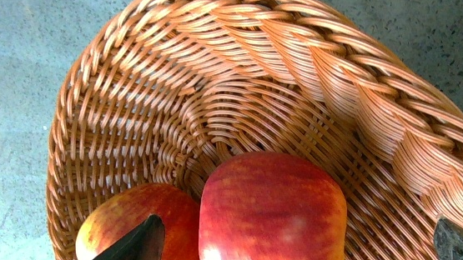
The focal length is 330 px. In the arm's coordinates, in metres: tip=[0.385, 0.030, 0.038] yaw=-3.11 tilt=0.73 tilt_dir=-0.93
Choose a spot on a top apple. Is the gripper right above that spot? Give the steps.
Top apple: at (274, 232)
Spot straight below the gripper: (329, 215)
Offset right in the image ≈ -0.017 m
Offset up in the image ≈ -0.005 m
Image right, in the arm's axes = (cos(yaw), sin(yaw)) = (cos(-3.11), sin(-3.11)) = (-1.000, -0.032)
Image up, in the arm's axes = (-sin(yaw), cos(yaw)) = (0.032, -1.000)
Move = offset right × image right + offset up × image up = -0.017 × (-1.000, -0.032) + (-0.005) × (0.032, -1.000) = (0.017, 0.006) m
Target = tip + move = (0.385, 0.030) + (0.017, 0.006) = (0.402, 0.036) m
Distance to move = √(0.017² + 0.006²) = 0.018 m
Lined up (within 0.02 m)? 0.018 < 0.02, so yes
